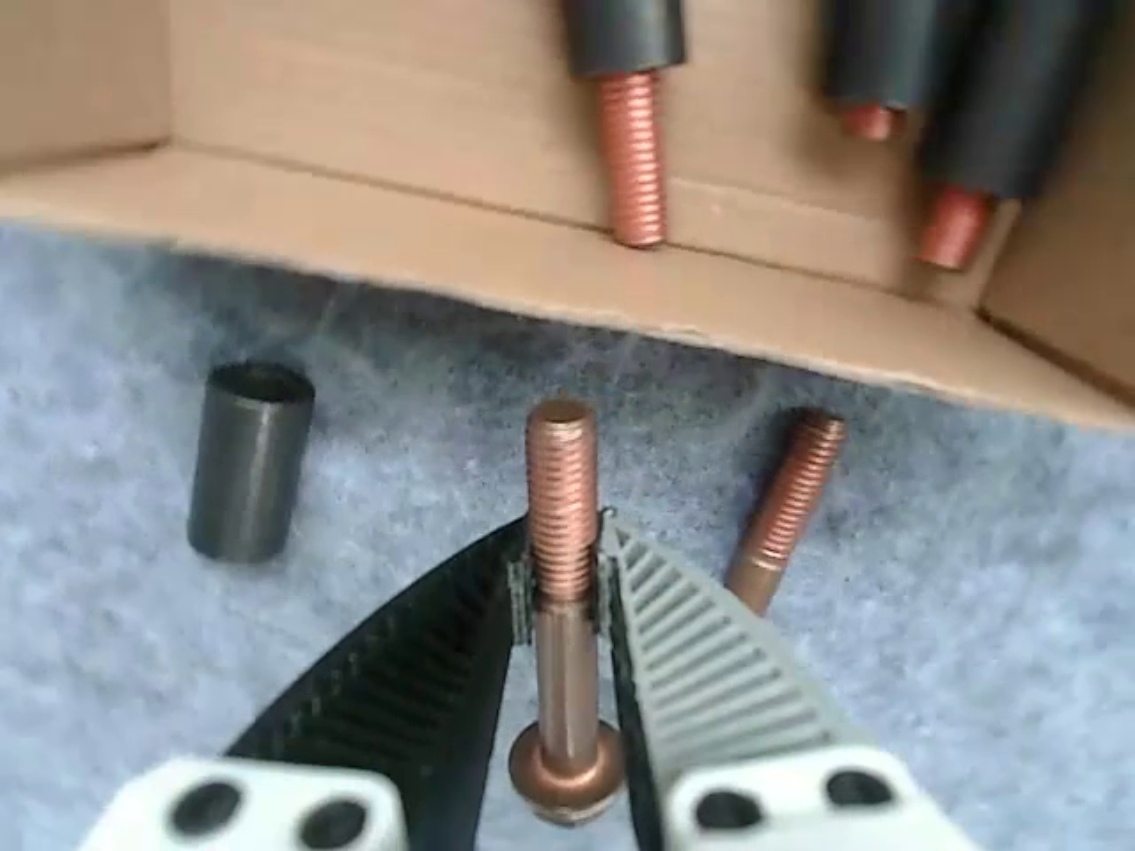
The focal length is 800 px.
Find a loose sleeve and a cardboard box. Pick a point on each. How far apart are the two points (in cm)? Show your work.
Loose sleeve: at (250, 461), depth ~ 13.9 cm
Cardboard box: at (534, 257), depth ~ 11.1 cm
Offset across the image ~ 5.8 cm
Depth offset = 13.9 - 11.1 = 2.8 cm
Total distance = sqrt(offset across the image**2 + depth offset**2) = sqrt(5.8**2 + 2.8**2) = 6.4 cm
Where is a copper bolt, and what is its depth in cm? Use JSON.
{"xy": [564, 465], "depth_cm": 11.0}
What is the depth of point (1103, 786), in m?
0.185
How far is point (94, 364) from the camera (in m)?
0.147
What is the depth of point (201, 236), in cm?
8.9
